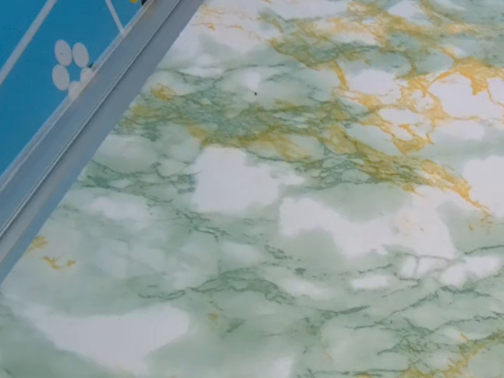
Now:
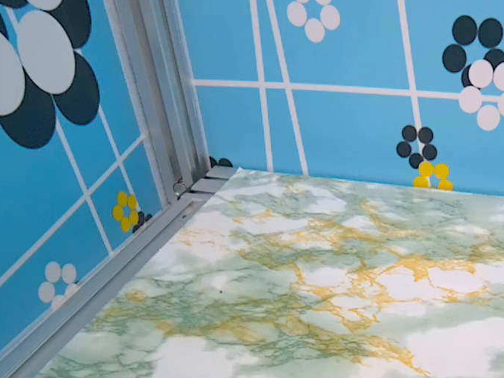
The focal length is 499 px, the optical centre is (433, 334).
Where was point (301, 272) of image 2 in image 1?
[343, 73]
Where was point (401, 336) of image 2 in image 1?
[457, 162]
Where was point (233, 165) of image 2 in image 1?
out of view
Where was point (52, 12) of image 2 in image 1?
out of view
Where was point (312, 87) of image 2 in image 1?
out of view
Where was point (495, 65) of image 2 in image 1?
out of view
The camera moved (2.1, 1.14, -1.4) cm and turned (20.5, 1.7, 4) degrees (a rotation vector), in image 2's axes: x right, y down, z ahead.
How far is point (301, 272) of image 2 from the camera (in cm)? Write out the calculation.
Same point in image 1: (343, 73)
Lens distortion: small, but non-square pixels can throw off triangulation
Depth by eye: about 33.2 cm
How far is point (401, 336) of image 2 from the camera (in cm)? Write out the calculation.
Same point in image 1: (457, 162)
Lens distortion: small, but non-square pixels can throw off triangulation
Depth by eye: about 29.1 cm
